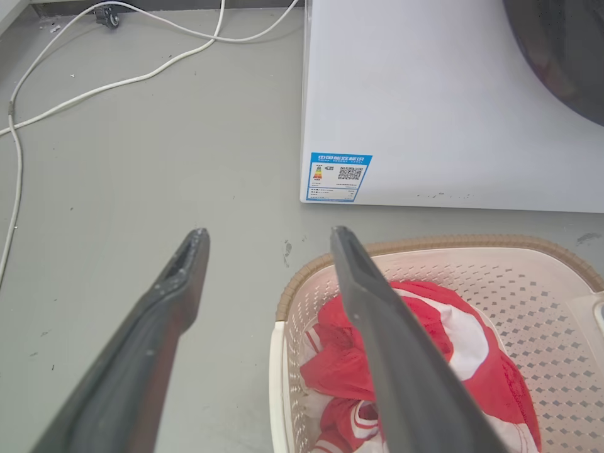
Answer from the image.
Query: Of the point at (507, 102) and the point at (42, 370), which is a longer way from the camera?
[A] the point at (507, 102) [B] the point at (42, 370)
Result: B
Query: Depth reading at the point at (54, 320)?
[A] 109 cm [B] 41 cm [C] 67 cm
Result: B
Query: How far away from the viewer does the point at (275, 209) sit?
[A] 50 cm [B] 108 cm
Result: A
Query: What's the z-distance of the point at (353, 407) from the camera?
[A] 30 cm [B] 21 cm
Result: A
Query: How much is the distance from the point at (281, 222) to the point at (353, 407)?
[A] 192 cm [B] 52 cm [C] 27 cm [D] 100 cm
Result: C
